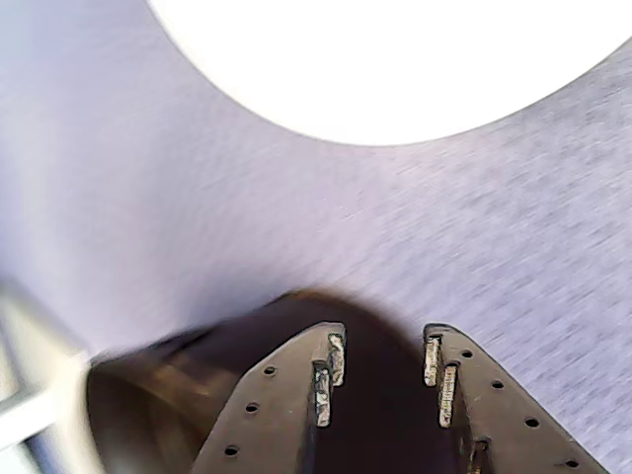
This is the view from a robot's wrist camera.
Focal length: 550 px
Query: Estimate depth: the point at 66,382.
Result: 43.2 centimetres.
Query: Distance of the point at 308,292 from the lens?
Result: 24.5 centimetres.
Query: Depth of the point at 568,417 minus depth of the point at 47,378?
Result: -27.0 centimetres.
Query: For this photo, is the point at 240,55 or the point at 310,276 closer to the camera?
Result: The point at 240,55.
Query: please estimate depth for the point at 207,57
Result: 20.0 centimetres.
